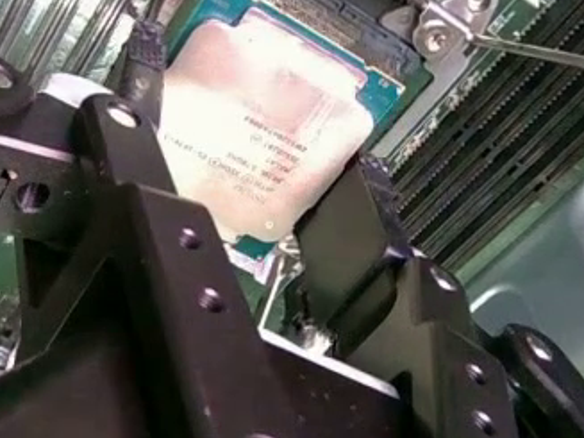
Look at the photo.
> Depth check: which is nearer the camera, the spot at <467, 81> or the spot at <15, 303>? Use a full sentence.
Of the two, the spot at <467, 81> and the spot at <15, 303>, the one nearest the camera is the spot at <467, 81>.
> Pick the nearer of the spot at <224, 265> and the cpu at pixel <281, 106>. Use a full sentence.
In this photo, of the spot at <224, 265> and the cpu at pixel <281, 106>, the one closer to the camera is the spot at <224, 265>.
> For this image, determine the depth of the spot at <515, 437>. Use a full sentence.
From where the picture was taken, the spot at <515, 437> is about 9.2 cm away.
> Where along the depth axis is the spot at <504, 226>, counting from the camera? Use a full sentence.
The distance from the camera to the spot at <504, 226> is 21.9 cm.
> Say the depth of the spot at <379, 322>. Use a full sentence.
From the viewpoint of this photo, the spot at <379, 322> is 12.4 cm away.
